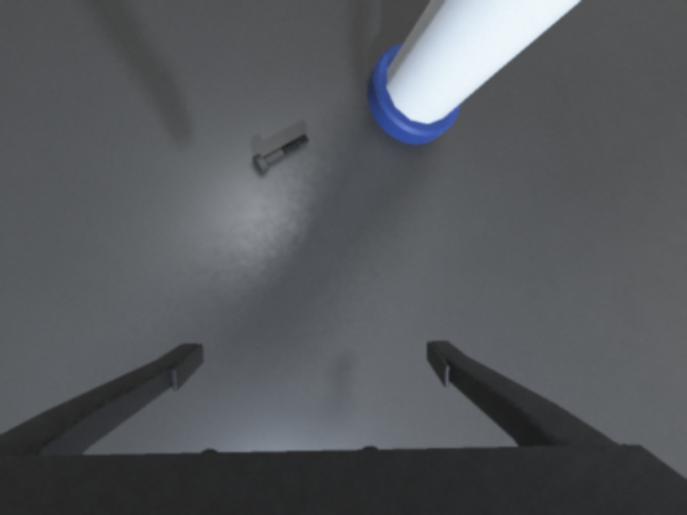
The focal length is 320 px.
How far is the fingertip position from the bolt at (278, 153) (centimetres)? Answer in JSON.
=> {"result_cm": 16.8}
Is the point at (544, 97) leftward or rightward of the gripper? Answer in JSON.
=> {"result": "right"}
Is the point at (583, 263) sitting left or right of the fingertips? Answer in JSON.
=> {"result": "right"}
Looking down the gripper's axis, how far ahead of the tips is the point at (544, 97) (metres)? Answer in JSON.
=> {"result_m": 0.228}
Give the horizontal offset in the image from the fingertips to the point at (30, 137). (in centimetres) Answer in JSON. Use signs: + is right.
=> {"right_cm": -19.9}
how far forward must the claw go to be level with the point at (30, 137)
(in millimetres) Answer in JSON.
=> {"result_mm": 82}
